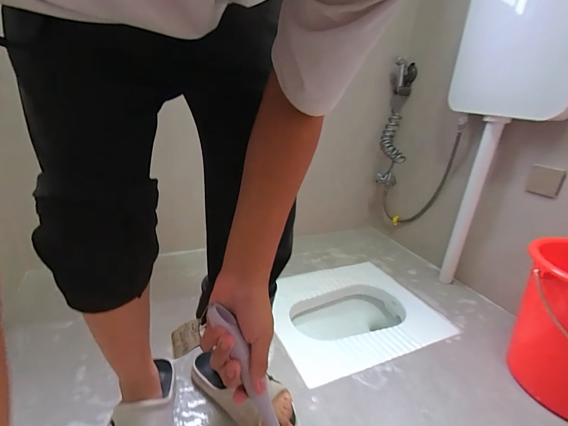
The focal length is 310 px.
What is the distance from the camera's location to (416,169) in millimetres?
1442

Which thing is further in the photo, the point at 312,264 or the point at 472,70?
the point at 312,264

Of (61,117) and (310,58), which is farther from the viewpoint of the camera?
(61,117)

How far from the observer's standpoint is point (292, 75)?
0.328m

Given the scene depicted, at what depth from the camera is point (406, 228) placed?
1.551 meters

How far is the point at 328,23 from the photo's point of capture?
0.885 ft

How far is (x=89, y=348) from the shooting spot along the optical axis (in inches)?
31.70

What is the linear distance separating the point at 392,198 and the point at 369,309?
62.1 centimetres

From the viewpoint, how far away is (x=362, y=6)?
24.1 centimetres

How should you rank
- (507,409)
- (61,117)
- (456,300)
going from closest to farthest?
1. (61,117)
2. (507,409)
3. (456,300)

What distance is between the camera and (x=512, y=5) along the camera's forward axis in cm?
100.5

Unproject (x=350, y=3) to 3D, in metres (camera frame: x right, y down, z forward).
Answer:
(0.052, -0.166, 0.246)

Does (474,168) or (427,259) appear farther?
(427,259)

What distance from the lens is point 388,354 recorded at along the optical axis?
94.8 centimetres

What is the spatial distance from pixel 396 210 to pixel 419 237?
0.189m

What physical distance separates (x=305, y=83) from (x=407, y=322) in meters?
1.026

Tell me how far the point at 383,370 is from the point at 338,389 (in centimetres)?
15.5

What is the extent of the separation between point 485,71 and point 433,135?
0.311 meters

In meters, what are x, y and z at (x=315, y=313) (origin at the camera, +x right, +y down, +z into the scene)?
(0.132, 0.415, 1.282)

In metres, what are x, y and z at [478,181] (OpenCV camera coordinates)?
(0.705, -0.113, 1.129)

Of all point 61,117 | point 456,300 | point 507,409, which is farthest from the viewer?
point 456,300

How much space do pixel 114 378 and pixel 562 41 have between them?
1.470m

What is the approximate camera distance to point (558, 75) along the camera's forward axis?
0.846 m
